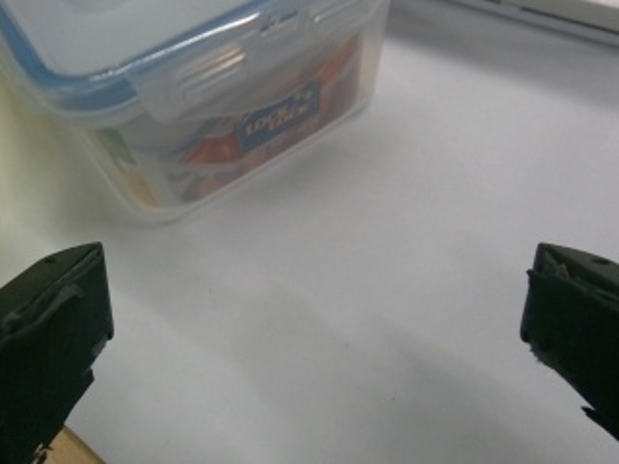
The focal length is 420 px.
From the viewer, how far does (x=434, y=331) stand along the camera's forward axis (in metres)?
0.135

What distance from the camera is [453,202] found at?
160 mm

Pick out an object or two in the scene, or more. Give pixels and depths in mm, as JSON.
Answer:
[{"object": "blue-rimmed container", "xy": [188, 107], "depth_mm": 110}]

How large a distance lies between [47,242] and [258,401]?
101 millimetres

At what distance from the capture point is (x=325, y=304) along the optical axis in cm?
14.0

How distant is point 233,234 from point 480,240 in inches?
3.45

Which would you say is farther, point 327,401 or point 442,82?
point 442,82

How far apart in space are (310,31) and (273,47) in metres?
0.012

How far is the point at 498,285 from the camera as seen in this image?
14.2 centimetres

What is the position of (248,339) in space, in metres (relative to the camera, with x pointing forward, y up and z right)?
(0.134, -0.034, -0.020)

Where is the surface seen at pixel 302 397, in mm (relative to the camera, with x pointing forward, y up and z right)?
(125, -49, -2)

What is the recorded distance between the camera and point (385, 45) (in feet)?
0.673

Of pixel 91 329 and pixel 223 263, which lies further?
pixel 223 263

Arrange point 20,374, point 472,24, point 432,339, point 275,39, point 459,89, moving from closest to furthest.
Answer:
1. point 20,374
2. point 275,39
3. point 432,339
4. point 459,89
5. point 472,24

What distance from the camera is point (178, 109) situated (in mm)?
108

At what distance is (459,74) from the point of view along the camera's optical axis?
194mm

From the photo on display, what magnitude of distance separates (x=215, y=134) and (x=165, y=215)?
0.042 meters

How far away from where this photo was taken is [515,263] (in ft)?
0.479
